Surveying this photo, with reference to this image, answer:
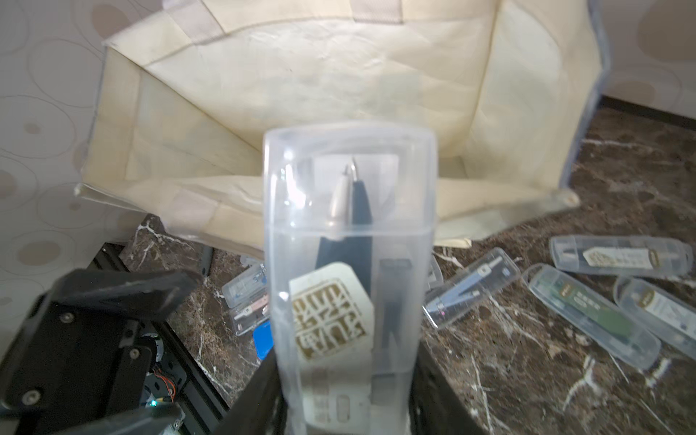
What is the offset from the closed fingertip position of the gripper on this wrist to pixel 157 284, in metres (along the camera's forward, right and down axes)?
(0.062, -0.123, -0.010)

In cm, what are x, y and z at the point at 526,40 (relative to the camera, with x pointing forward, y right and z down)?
(15.0, 11.1, -10.1)

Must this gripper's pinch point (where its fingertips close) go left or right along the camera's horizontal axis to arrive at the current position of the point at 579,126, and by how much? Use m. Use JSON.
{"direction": "right", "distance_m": 0.098}

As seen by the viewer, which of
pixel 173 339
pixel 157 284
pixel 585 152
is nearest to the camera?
pixel 157 284

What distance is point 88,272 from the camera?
15.5cm

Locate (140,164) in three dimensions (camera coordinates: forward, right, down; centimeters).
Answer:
(23.6, -20.1, -4.7)

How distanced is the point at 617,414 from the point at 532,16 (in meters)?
0.404

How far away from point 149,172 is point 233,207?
103 millimetres

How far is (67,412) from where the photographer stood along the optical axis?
140 mm

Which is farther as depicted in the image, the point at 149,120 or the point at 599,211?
the point at 599,211

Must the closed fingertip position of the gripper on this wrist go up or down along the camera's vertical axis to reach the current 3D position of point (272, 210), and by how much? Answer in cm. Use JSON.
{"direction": "up", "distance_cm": 5.2}

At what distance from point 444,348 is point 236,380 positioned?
0.345 metres

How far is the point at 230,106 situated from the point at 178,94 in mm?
55

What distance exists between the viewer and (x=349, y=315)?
66mm

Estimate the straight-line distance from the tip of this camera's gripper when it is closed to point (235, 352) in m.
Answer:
0.424

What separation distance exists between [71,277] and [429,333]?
37.4 cm

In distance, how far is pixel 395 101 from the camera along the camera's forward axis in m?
0.276

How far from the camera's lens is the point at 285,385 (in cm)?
7.4

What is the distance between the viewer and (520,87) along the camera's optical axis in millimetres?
178

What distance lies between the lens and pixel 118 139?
0.225 metres

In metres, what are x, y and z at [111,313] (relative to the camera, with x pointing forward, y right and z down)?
(0.173, -0.168, 0.065)

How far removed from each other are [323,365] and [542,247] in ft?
1.285

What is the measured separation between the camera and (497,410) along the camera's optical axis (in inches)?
12.13

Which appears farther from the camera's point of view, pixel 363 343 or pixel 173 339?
pixel 173 339

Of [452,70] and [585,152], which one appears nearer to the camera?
[452,70]

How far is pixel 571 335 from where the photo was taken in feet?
1.011

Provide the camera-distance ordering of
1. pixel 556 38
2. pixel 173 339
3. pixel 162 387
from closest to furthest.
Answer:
pixel 556 38, pixel 162 387, pixel 173 339
